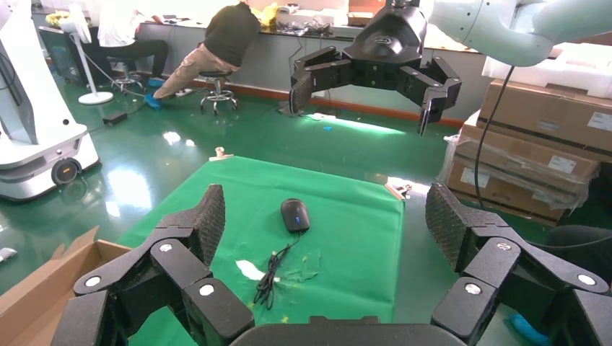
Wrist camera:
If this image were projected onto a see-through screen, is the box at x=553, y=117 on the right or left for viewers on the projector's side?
right

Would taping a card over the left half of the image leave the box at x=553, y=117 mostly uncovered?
yes

